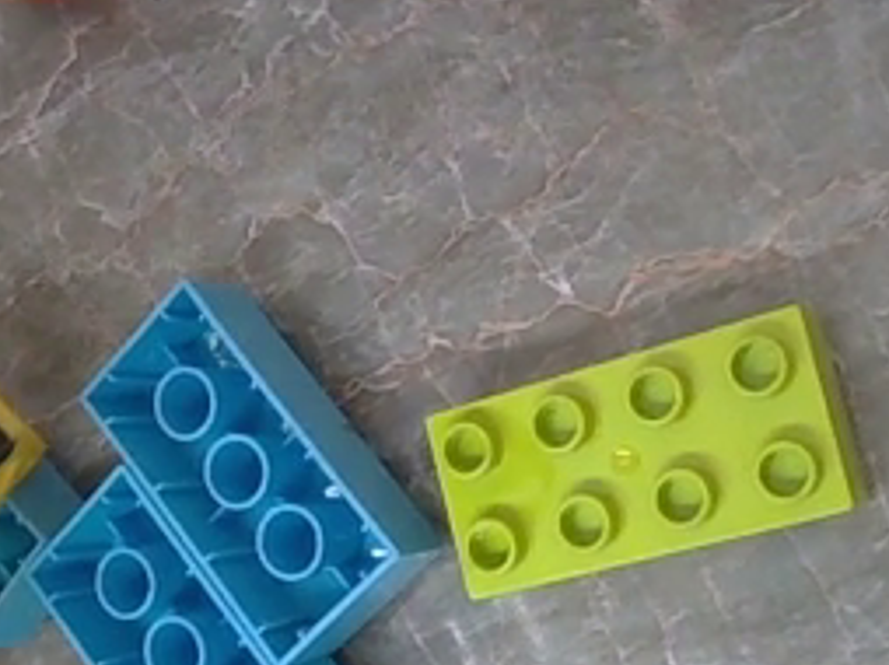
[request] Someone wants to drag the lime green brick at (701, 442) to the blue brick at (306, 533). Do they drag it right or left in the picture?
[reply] left
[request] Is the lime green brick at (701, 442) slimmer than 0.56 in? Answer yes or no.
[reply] no
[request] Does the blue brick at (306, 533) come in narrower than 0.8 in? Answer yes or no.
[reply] no
